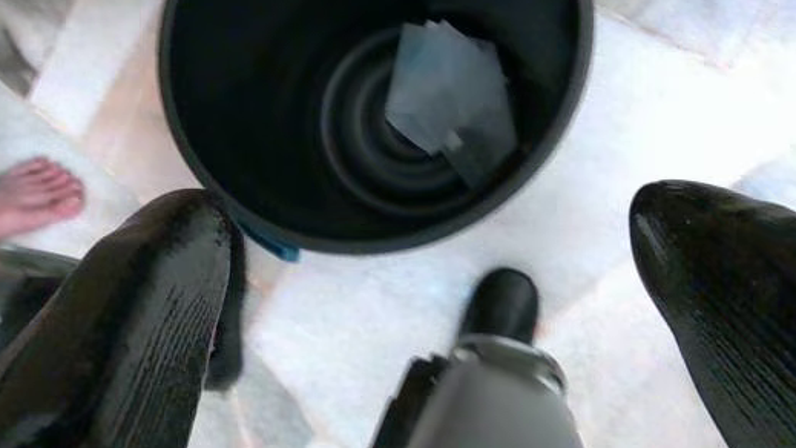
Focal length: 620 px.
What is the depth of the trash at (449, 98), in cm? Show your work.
Physical size ≈ 12.8 cm
Edges: (415, 145), (491, 43)
Size in pixels = √((491 − 415)² + (145 − 43)²) = 127 px
Distance = focal length × physical size ÷ size in pixels = 620 × 12.8 ÷ 127 = 62.5 cm
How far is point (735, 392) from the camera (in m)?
0.076
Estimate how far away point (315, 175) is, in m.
0.608
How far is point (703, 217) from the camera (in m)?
0.081
